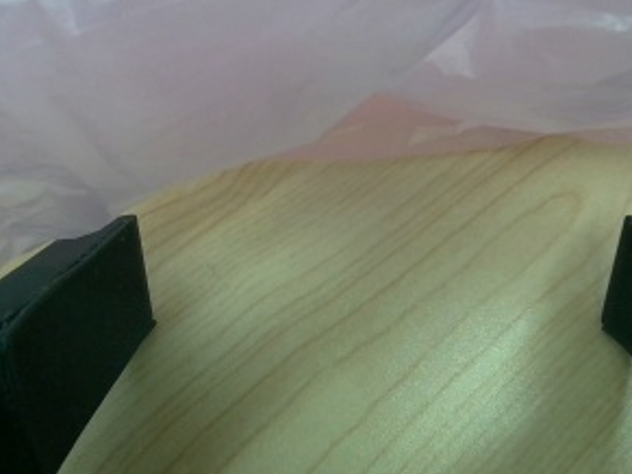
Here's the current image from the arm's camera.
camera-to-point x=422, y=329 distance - 0.098m
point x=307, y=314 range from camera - 0.100m
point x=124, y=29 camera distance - 0.104m
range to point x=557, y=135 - 0.109m
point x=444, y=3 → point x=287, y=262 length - 0.066m
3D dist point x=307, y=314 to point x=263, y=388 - 0.017m
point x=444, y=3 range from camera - 0.100m
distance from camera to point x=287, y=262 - 0.105m
